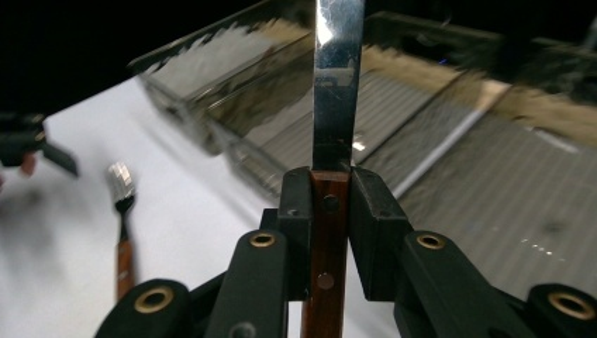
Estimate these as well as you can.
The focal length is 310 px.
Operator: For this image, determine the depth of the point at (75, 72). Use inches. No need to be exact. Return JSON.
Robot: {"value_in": 23}
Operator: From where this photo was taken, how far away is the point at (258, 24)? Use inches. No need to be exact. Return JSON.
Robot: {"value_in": 19}
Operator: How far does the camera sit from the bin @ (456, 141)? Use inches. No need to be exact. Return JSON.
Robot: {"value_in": 8}
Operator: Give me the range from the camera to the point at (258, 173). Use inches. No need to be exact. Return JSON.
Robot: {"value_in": 10}
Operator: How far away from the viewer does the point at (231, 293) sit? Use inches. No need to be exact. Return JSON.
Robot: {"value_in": 2}
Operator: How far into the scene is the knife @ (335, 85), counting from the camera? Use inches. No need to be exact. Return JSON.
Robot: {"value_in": 3}
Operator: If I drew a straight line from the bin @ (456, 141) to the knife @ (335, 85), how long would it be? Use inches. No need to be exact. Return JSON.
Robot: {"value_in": 6}
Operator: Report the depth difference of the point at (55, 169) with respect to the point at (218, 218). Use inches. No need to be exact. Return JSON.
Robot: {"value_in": 4}
